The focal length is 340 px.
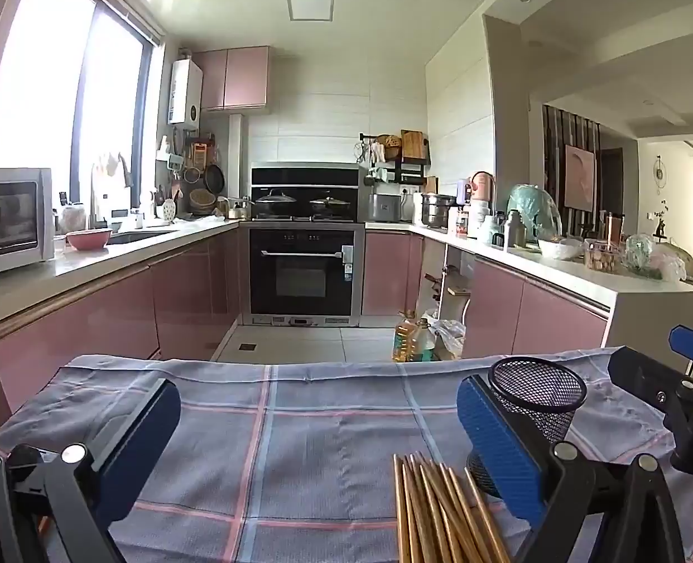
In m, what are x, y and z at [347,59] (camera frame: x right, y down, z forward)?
(0.053, -2.010, 2.652)

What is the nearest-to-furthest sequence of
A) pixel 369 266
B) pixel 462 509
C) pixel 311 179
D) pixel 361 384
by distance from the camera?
pixel 462 509 → pixel 361 384 → pixel 369 266 → pixel 311 179

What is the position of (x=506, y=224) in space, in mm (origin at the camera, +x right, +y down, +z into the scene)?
(720, -252, 1410)

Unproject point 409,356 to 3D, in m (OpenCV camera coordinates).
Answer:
(0.365, 0.424, 1.915)

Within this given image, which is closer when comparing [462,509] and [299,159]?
[462,509]

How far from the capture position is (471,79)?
6.199 ft

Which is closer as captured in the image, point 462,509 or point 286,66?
point 462,509

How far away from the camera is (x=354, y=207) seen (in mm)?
2730

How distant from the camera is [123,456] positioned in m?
0.065

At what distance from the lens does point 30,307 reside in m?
0.459

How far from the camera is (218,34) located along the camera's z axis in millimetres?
2023

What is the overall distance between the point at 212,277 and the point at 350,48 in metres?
2.208

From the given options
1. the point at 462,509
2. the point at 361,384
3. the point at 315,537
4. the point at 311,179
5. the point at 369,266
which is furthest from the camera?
the point at 311,179

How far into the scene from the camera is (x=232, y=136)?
2.668 meters

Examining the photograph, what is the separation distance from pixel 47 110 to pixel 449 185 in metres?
2.638

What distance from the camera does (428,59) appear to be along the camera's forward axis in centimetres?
253.4

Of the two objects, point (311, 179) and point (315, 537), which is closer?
point (315, 537)

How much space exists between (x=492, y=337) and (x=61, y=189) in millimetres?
2075

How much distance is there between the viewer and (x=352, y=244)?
97.21 inches

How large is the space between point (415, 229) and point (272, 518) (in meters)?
2.199

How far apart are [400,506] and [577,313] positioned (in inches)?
31.03

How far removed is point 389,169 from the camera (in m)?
2.880

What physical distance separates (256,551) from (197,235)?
1.545 meters
